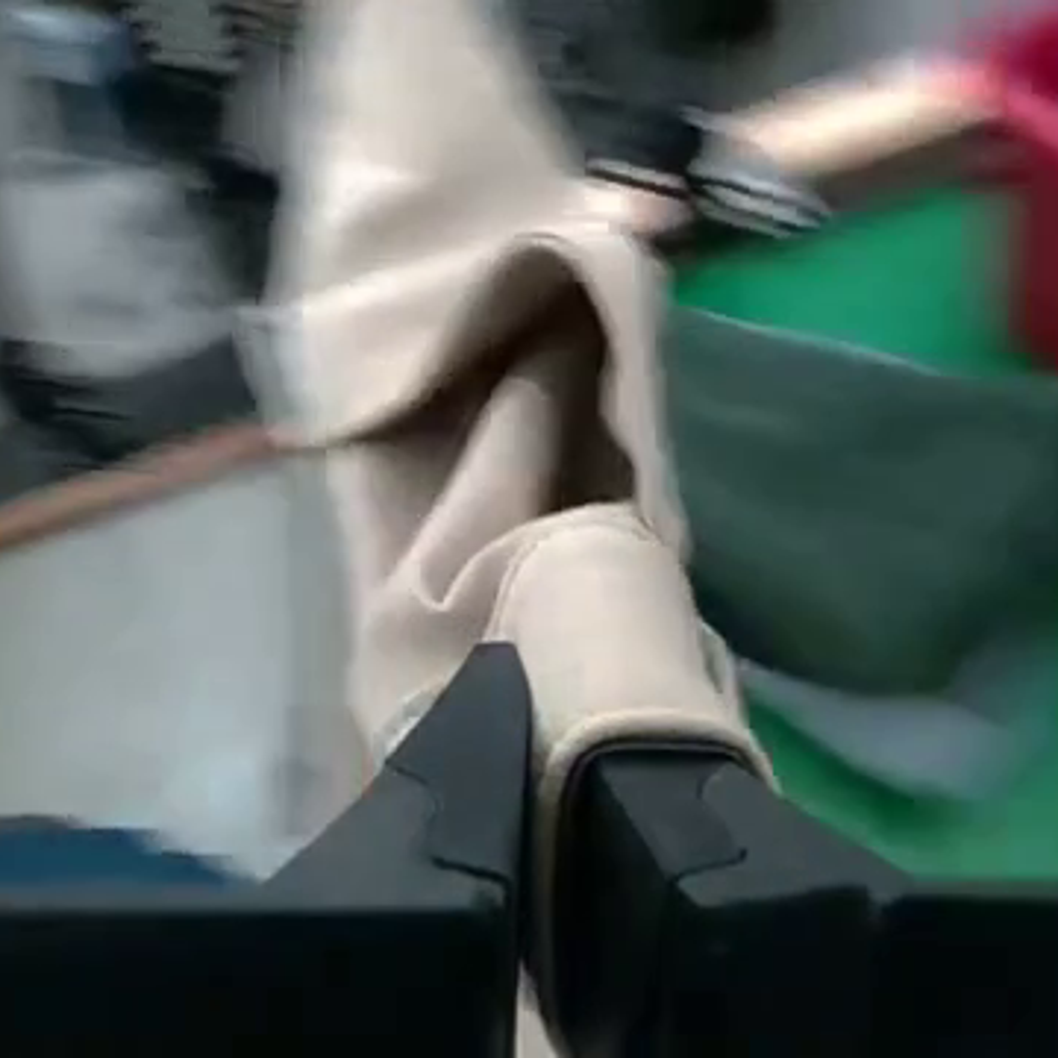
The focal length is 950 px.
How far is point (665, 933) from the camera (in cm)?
6.5
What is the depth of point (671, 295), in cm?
83.2
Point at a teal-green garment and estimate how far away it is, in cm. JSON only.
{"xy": [891, 483], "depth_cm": 51.4}
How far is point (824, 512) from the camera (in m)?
0.516
